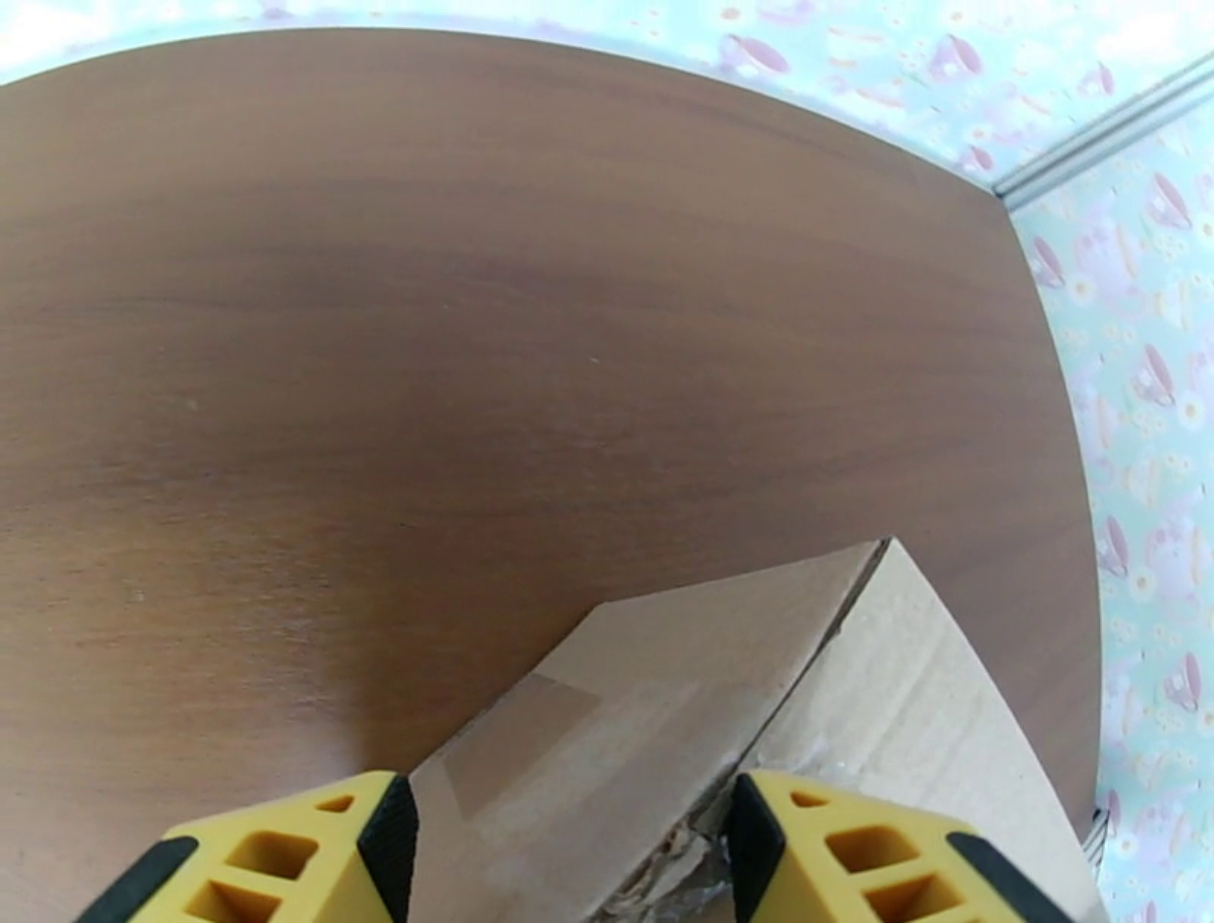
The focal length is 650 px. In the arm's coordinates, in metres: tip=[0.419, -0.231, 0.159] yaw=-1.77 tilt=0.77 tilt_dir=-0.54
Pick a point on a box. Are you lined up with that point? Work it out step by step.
Box: pixel (575, 805)
Spot straight below the gripper: (454, 696)
Error right in the image ≈ 0.005 m
Error up in the image ≈ -0.008 m
Image right, in the arm's axes = (cos(yaw), sin(yaw)) = (cos(-1.77), sin(-1.77)) = (-0.198, -0.980)
Image up, in the arm's axes = (-sin(yaw), cos(yaw)) = (0.980, -0.198)
Move = error right · image right + error up · image up = 0.005 · (-0.198, -0.980) + (-0.008) · (0.980, -0.198) = (-0.009, -0.003) m
Target = tip + move = (0.419, -0.231) + (-0.009, -0.003) = (0.410, -0.234) m
Length of the move = √((-0.009)² + (-0.003)²) = 0.009 m
Lined up (within 0.02 m)? 0.009 < 0.02, so yes
